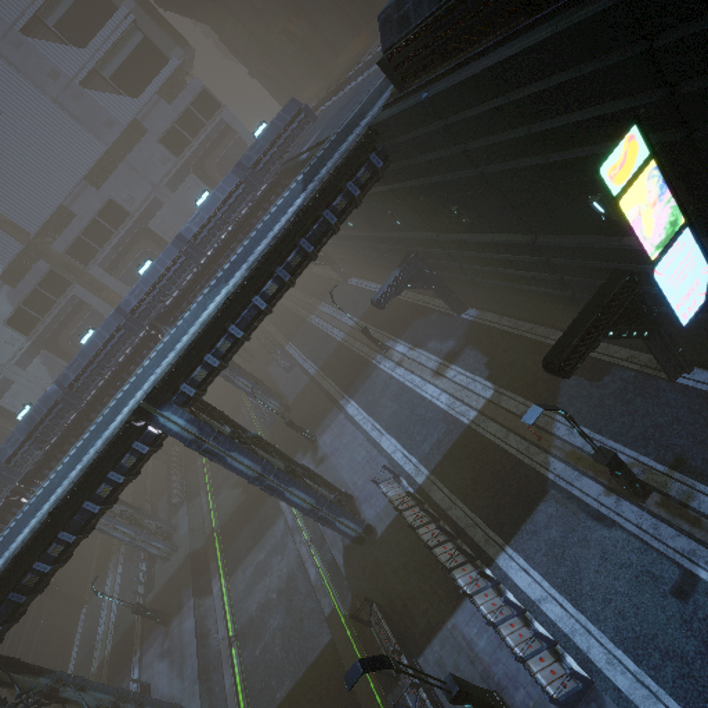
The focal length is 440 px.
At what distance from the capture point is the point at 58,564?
51.2ft

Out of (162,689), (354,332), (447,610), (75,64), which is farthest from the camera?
(75,64)

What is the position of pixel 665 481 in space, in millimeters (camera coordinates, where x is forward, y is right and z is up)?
(13637, 9302, -3819)

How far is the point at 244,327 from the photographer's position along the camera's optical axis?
15.8 m

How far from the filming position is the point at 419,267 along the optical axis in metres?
23.8

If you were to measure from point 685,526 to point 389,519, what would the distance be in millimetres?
11186

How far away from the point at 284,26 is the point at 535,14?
40.8 m

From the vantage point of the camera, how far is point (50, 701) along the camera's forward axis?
1940 centimetres

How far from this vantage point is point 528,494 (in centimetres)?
1642

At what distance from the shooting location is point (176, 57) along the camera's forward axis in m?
48.3

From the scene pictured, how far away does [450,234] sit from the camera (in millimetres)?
19660

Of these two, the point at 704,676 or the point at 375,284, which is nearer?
the point at 704,676

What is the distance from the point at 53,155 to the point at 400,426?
45.8 metres

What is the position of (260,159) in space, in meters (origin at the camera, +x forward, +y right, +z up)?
(28.06, -6.04, 12.49)

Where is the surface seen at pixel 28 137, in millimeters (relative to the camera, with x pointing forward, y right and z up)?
(42794, -32592, 21637)

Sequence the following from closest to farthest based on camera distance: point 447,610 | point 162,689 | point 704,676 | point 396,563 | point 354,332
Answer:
point 704,676 < point 447,610 < point 396,563 < point 162,689 < point 354,332

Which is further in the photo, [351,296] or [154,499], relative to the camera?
[154,499]

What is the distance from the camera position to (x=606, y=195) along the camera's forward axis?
11326 mm

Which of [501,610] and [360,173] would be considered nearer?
[501,610]

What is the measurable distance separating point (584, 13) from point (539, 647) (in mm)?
15226

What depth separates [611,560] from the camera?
13385 mm

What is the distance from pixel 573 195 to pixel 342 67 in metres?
37.4

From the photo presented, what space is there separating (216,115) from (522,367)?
45.6 meters
